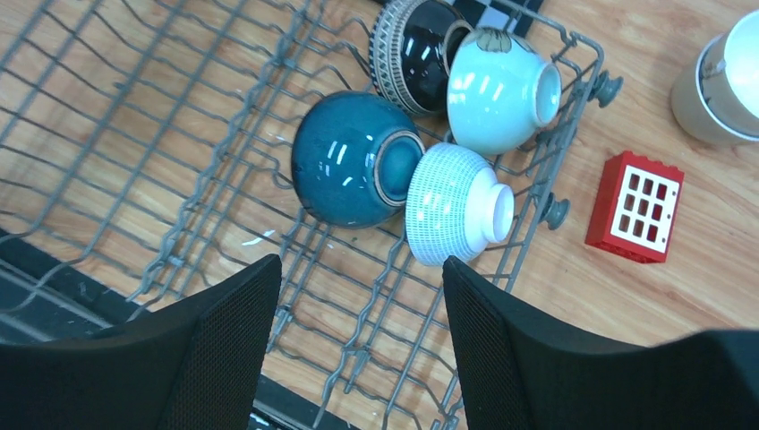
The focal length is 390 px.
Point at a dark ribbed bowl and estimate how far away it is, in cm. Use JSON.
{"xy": [412, 54], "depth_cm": 32.0}
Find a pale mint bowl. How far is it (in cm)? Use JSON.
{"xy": [497, 90], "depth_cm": 31.5}
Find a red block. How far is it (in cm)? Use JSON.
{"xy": [634, 207], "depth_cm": 37.3}
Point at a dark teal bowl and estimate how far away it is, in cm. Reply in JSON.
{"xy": [353, 170], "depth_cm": 28.9}
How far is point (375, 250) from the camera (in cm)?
39.0
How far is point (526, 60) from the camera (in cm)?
31.1
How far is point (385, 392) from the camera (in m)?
0.367
